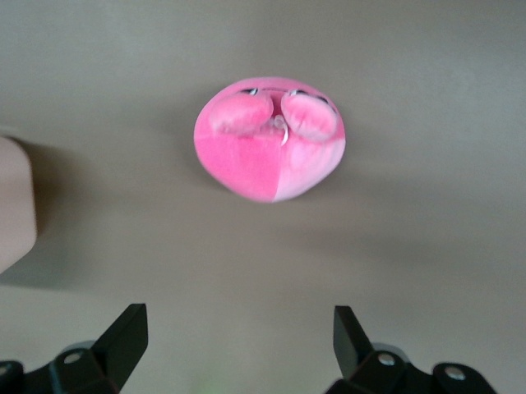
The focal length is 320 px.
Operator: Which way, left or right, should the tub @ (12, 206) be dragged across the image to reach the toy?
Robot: right
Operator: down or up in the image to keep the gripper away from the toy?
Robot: down
